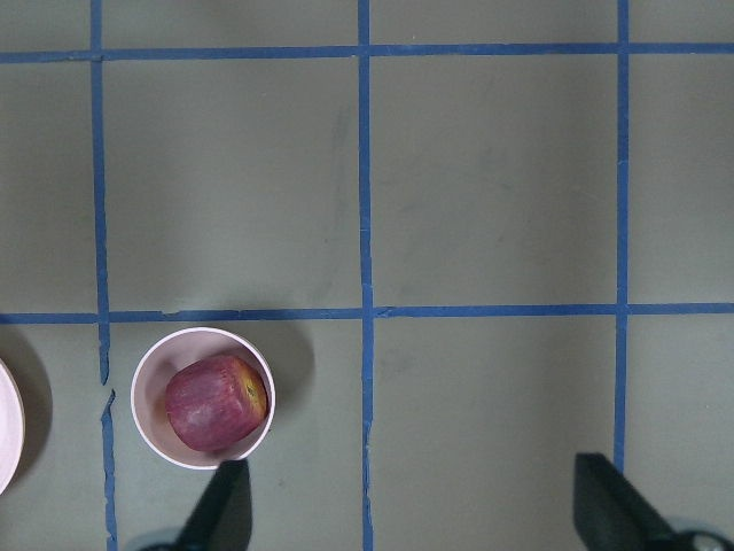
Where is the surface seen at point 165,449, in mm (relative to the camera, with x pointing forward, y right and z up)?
(447, -170, -145)

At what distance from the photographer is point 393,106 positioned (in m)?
0.479

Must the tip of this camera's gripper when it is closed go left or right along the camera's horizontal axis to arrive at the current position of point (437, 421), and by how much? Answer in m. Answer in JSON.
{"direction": "right", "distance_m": 0.052}

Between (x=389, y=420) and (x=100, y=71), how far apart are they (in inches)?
16.19

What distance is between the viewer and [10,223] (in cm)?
48.3

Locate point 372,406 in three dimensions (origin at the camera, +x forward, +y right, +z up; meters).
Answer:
(0.496, 0.003, -0.121)

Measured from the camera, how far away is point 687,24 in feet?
1.562

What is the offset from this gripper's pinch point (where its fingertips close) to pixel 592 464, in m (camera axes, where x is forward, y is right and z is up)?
(-0.023, 0.046, 0.009)

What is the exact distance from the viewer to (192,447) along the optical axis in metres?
0.443

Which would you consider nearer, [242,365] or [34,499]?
[242,365]

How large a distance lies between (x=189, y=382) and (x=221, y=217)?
149mm

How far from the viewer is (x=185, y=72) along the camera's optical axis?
0.476 metres

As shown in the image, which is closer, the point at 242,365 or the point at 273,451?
the point at 242,365

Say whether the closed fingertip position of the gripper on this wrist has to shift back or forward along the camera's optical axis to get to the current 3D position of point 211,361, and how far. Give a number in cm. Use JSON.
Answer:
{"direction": "forward", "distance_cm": 29.4}

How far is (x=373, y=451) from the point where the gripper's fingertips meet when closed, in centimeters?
35.5

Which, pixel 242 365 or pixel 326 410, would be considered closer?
pixel 242 365

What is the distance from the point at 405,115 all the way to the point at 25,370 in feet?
1.381

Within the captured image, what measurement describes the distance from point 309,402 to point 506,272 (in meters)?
0.219

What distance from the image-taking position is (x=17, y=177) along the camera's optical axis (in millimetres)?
481

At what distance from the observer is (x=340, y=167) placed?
48.2 cm

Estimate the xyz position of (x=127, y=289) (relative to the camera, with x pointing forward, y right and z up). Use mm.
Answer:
(489, -221, -11)

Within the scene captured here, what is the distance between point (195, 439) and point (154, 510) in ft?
0.411

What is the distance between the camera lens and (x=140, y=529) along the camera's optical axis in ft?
1.653

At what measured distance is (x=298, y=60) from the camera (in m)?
0.476

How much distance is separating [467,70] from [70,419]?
1.594 ft
